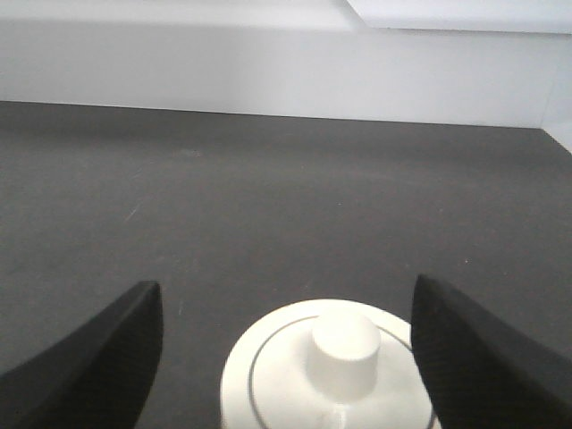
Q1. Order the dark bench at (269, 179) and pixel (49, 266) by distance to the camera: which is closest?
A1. Pixel (49, 266) is nearer.

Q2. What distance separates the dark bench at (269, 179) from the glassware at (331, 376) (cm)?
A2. Straight line: 34.4 centimetres.

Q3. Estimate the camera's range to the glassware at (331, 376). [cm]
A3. The glassware at (331, 376) sits about 14.0 centimetres away.

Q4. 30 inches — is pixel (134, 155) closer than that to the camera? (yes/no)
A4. Yes

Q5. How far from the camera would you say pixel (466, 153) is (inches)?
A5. Depth: 21.5 inches.

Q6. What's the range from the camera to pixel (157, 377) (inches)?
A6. Somewhere near 9.8 inches.

